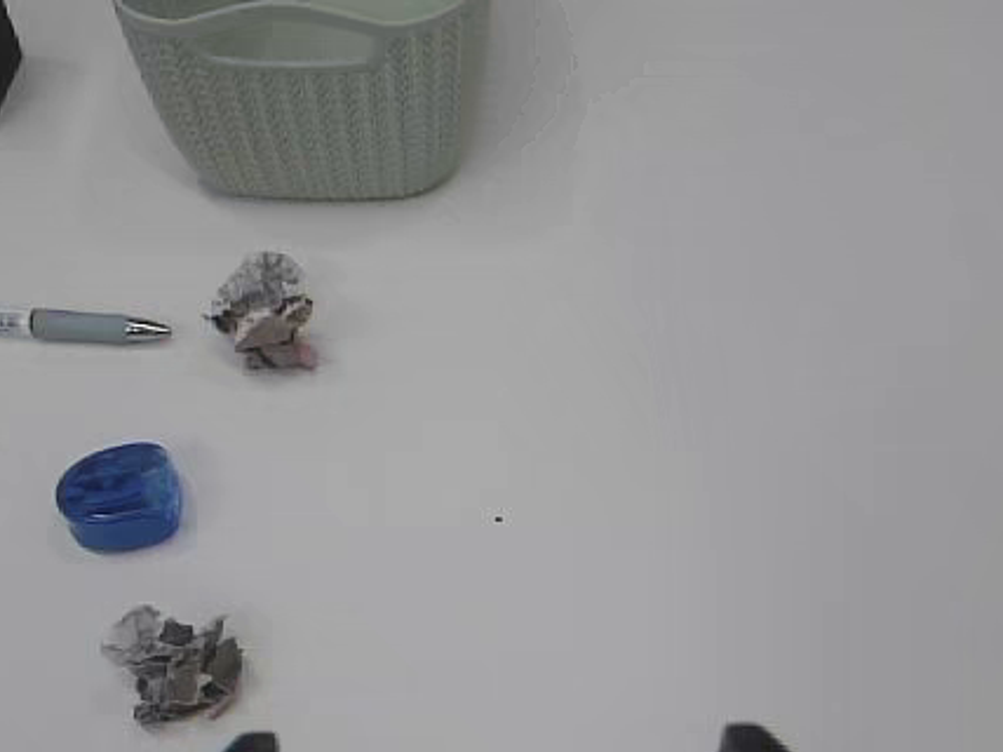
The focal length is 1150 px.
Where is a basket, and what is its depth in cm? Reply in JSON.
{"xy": [306, 90], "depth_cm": 46.7}
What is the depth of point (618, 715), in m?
0.37
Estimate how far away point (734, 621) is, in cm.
39.4
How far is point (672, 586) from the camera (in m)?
0.40
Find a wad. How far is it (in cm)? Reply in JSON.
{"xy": [174, 666], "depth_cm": 36.0}
